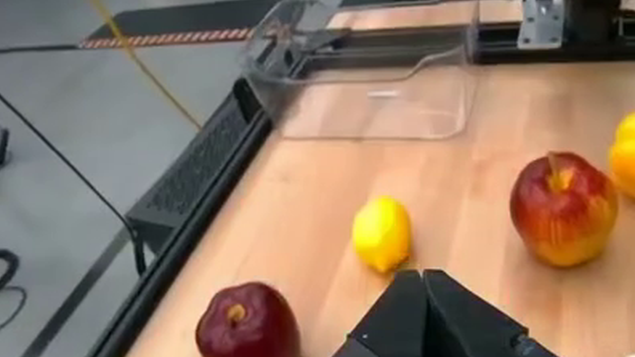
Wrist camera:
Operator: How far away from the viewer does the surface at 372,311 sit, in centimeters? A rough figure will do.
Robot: Close to 8 cm.
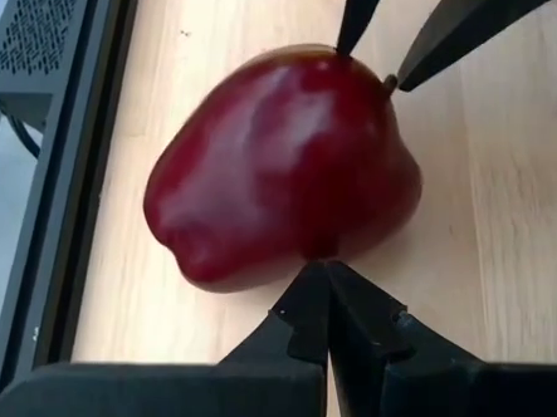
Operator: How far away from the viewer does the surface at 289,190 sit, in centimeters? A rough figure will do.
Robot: Close to 11 cm.
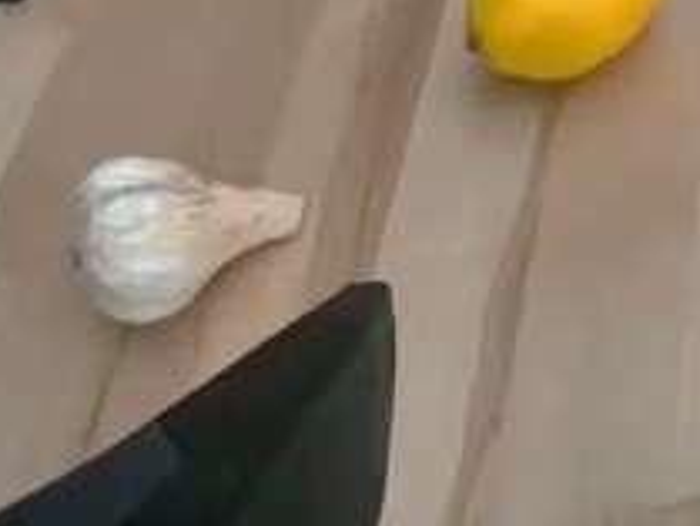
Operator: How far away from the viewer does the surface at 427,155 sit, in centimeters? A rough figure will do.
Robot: Close to 35 cm.
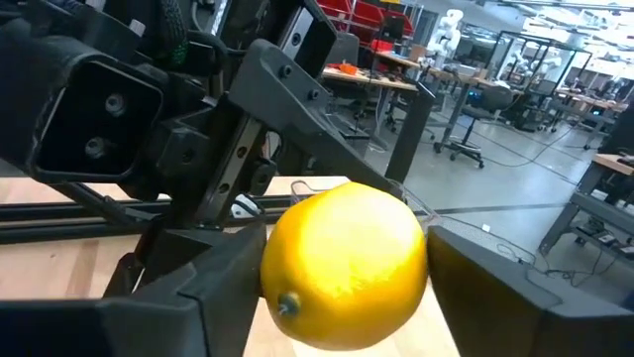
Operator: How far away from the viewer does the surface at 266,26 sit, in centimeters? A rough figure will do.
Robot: Close to 15 cm.
